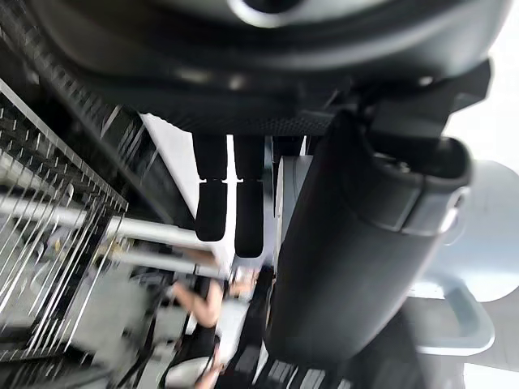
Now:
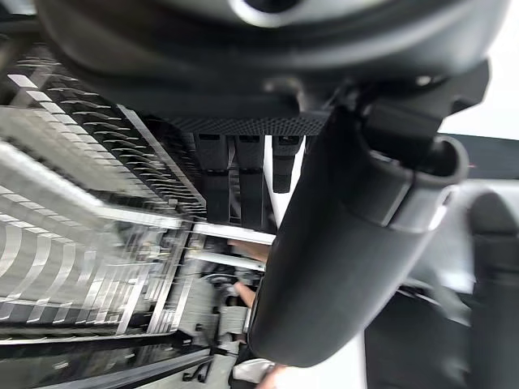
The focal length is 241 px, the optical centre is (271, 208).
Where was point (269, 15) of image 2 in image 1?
on the gripper
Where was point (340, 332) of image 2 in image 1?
on the gripper
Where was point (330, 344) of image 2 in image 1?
on the gripper
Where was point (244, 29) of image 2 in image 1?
on the gripper
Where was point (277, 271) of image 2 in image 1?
on the gripper
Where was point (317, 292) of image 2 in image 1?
on the gripper
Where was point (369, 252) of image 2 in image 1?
on the gripper
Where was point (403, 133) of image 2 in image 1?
on the gripper
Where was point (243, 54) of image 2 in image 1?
on the gripper
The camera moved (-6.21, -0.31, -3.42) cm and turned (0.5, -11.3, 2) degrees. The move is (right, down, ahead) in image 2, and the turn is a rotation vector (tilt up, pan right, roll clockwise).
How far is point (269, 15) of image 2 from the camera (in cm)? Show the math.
Match in image 1: it moves with the camera, so can't triangulate
Depth ≈ 3.7 cm
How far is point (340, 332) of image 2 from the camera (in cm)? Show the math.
Match in image 1: it moves with the camera, so can't triangulate
Depth ≈ 7.0 cm
